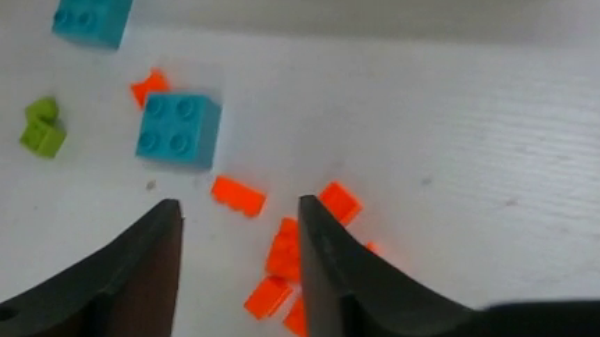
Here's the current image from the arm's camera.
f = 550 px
Suppose the teal-blue brick at <180, 123> gets carried past the orange brick at <273, 290> to its far side. Would it go left or right across the image?

right

Which side edge of the image does the teal-blue brick at <180, 123> manage to be nearer to than the orange brick at <273, 290>, left or right?

left

If the image is revealed gradually from the bottom up, which of the teal-blue brick at <180, 123> or the orange brick at <273, 290> appears first?

the orange brick

